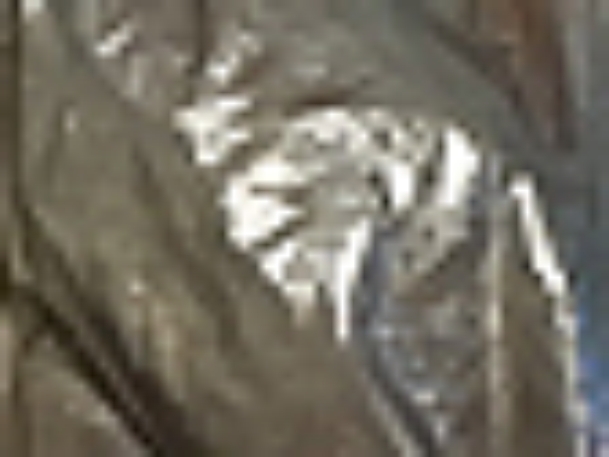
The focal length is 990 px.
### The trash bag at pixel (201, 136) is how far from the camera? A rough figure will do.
13 cm, roughly.

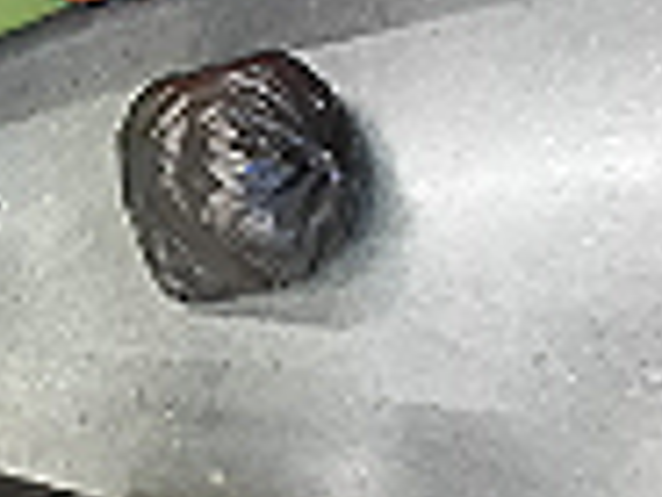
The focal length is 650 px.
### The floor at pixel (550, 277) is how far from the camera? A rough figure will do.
71 cm, roughly.

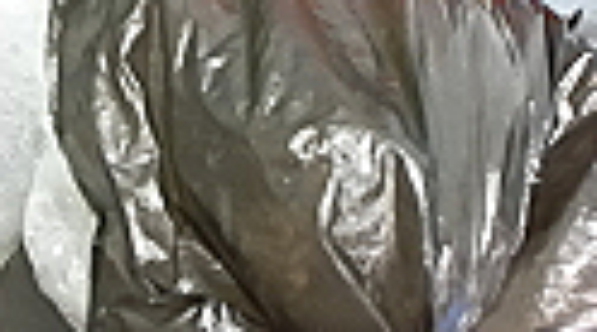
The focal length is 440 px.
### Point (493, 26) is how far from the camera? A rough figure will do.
14 cm, roughly.

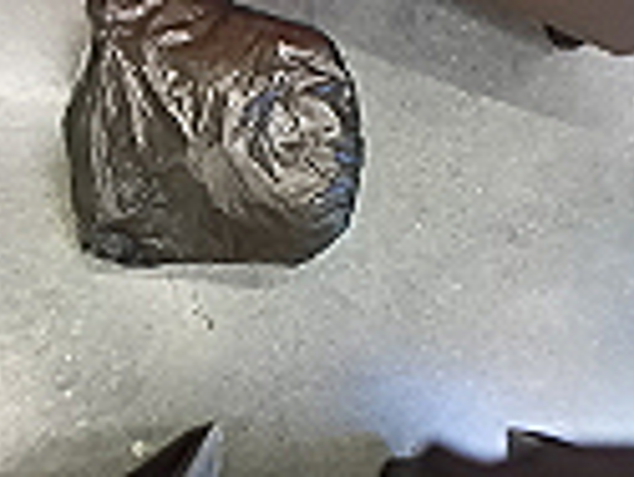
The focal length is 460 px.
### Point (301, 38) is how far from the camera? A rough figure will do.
47 cm, roughly.

